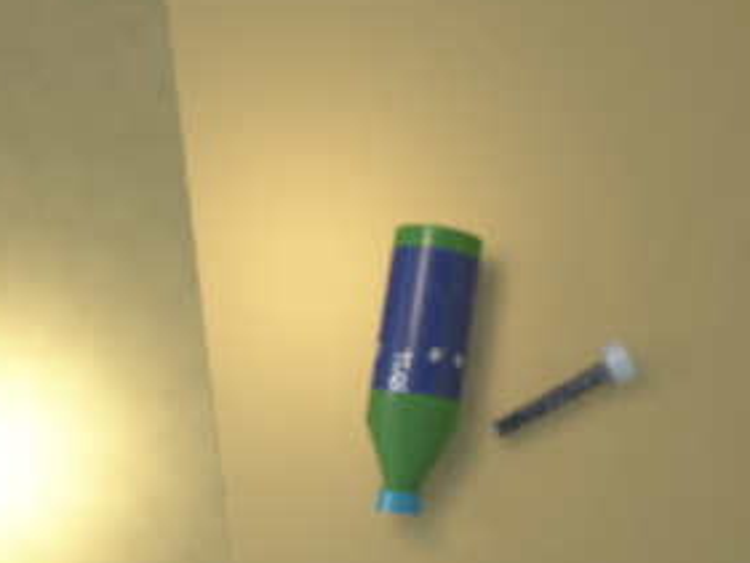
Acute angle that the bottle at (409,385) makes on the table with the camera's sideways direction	81°
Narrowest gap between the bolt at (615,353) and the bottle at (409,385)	0.02 metres
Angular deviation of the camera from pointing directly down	15°
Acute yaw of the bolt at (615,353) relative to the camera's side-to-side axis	27°
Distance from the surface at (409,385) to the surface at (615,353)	0.14 metres
